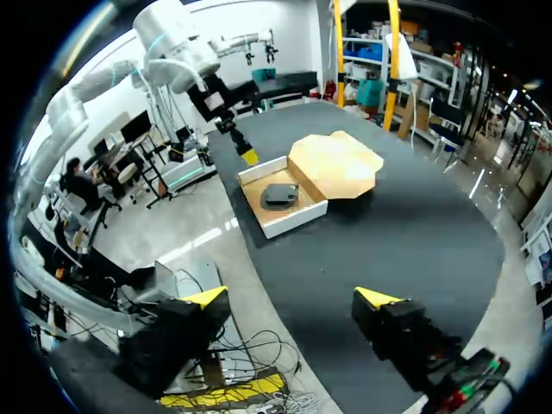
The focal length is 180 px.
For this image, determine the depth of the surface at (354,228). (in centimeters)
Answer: About 36.7 centimeters
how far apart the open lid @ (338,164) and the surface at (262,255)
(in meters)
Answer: About 0.280 meters
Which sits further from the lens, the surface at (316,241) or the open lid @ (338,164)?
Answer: The open lid @ (338,164)
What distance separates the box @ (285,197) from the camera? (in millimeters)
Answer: About 410 millimeters
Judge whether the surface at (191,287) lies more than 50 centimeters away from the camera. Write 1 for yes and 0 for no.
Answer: 1
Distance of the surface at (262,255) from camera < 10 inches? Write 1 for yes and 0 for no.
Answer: 0
